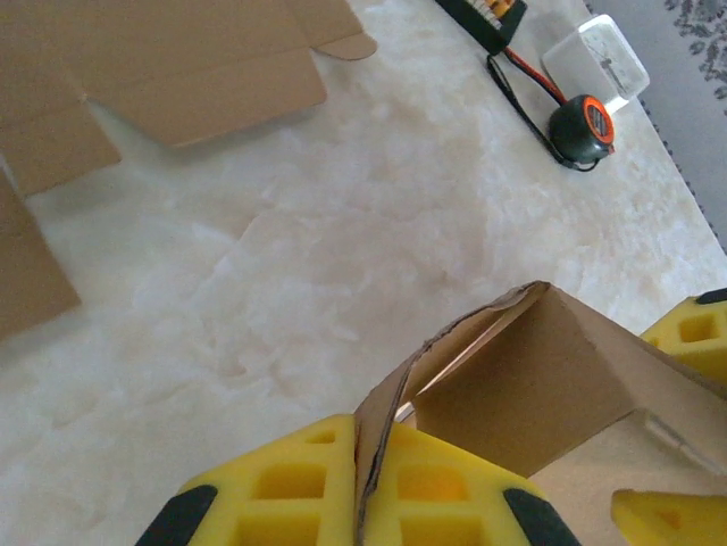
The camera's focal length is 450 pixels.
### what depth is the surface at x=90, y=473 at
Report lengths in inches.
7.7 inches.

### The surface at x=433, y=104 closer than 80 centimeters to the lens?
Yes.

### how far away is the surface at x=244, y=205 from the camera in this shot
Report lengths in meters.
0.262 meters.

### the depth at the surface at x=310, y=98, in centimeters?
29.0 centimeters.

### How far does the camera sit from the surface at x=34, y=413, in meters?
0.193 meters.

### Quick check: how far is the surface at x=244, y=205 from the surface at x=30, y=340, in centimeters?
12.5 centimeters.

